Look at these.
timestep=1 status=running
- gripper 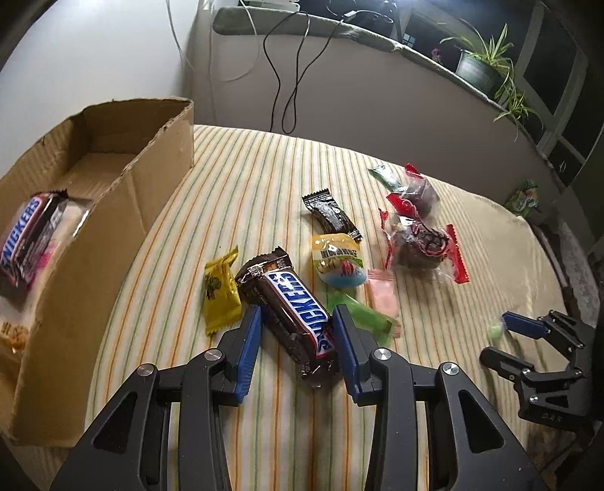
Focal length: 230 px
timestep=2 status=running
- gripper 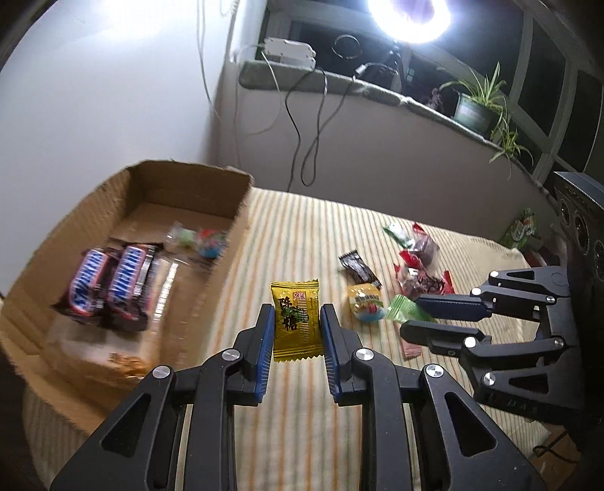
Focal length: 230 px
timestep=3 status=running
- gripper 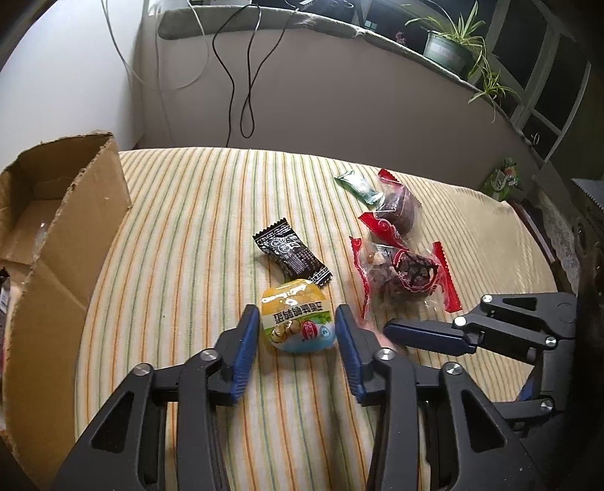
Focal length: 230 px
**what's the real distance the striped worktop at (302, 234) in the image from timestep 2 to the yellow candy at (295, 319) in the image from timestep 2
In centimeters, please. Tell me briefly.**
Roughly 16.9 centimeters in a straight line.

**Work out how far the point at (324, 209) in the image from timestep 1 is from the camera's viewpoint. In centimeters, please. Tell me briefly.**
That's 17.8 centimeters.

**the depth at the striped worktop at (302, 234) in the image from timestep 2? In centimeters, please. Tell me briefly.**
Somewhere near 27.7 centimeters.

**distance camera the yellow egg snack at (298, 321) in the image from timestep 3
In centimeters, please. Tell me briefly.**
11.1 centimeters from the camera.

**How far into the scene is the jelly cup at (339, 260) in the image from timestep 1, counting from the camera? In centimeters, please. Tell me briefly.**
Depth: 14.2 centimeters.

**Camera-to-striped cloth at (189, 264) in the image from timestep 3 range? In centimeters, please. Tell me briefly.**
Roughly 13.5 centimeters from the viewpoint.

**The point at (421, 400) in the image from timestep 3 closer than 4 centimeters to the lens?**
no

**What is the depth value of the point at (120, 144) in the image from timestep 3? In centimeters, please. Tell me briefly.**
Somewhere near 34.4 centimeters.

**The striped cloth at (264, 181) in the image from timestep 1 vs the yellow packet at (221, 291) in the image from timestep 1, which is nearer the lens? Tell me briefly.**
The yellow packet is nearer.

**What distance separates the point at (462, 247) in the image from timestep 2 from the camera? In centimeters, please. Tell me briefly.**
It's about 33.3 centimeters away.

